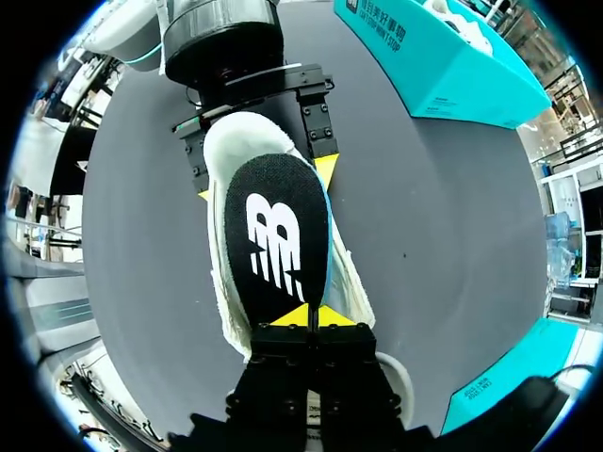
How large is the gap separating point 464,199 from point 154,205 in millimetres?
401

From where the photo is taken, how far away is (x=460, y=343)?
0.18 m

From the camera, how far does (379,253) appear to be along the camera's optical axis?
0.631 ft

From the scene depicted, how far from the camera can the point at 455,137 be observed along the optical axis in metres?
0.20

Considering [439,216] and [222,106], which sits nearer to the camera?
[222,106]

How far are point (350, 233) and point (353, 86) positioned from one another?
0.20 metres

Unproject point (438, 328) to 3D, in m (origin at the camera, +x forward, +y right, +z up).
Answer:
(0.186, 0.151, -0.117)

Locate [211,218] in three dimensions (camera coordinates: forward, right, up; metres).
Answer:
(0.112, -0.064, 0.008)

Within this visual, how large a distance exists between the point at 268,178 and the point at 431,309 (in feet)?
0.71

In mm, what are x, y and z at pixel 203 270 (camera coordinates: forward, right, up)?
(190, -123, -43)

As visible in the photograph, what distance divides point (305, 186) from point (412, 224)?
0.481 ft

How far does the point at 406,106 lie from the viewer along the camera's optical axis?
0.20m

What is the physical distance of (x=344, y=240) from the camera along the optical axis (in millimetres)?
193

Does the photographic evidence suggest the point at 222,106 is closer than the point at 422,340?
Yes

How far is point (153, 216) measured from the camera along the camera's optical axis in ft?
0.64

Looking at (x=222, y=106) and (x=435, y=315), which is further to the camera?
(x=435, y=315)

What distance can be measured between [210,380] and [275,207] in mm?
255

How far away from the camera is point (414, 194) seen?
7.74 inches

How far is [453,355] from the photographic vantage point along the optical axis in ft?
0.60

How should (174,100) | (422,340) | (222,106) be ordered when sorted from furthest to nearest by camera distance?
(174,100) > (422,340) > (222,106)

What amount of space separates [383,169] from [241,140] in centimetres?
15.7

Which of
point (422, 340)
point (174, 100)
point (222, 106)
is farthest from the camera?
point (174, 100)

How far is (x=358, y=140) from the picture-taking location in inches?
7.90
